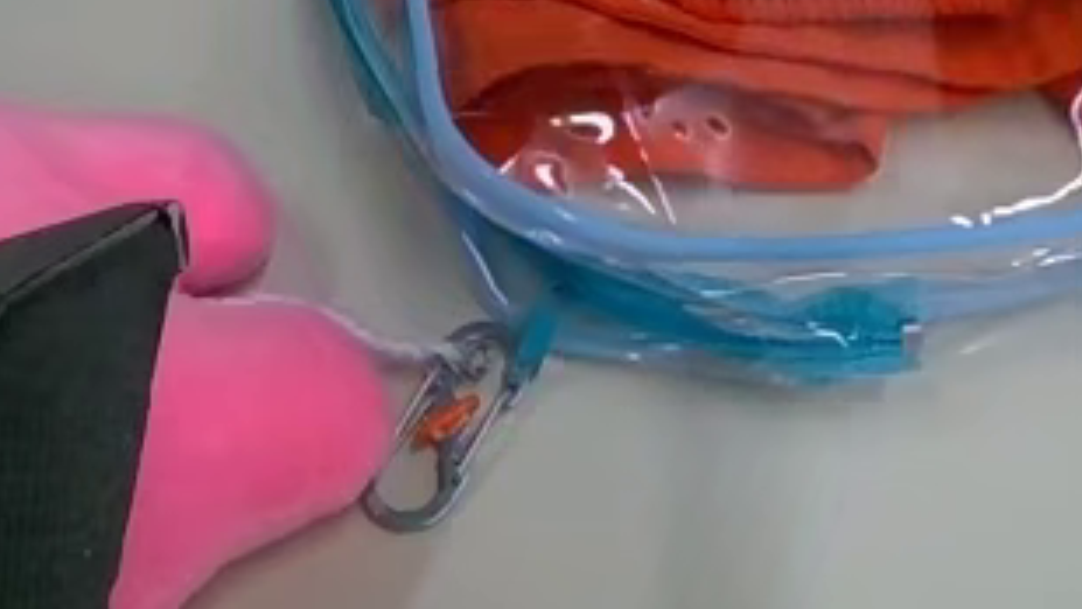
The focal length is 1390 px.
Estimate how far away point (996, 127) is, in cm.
25.6
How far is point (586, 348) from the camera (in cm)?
23.5
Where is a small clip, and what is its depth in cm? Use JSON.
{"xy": [474, 386], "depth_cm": 22.4}
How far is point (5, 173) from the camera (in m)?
0.180
